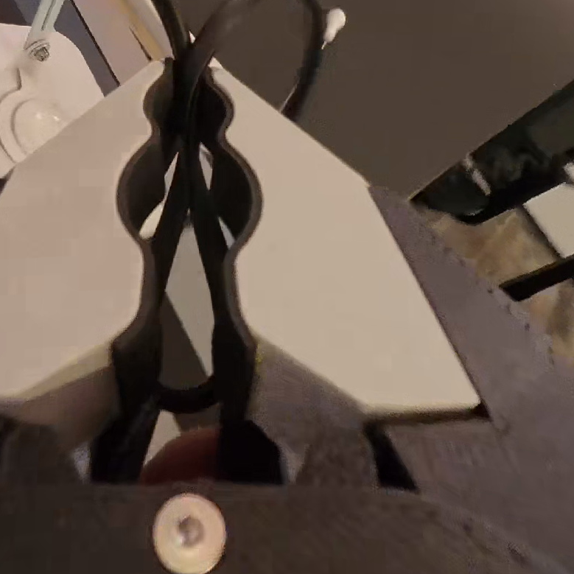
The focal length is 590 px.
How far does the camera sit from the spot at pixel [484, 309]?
It's about 0.083 m away.
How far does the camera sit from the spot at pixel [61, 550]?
It's about 0.054 m away.
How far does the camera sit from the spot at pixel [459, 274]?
It's about 0.087 m away.
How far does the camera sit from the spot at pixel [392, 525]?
It's about 0.060 m away.
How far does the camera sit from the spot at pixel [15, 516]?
It's about 0.054 m away.
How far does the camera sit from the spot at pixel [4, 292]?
It's about 0.073 m away.
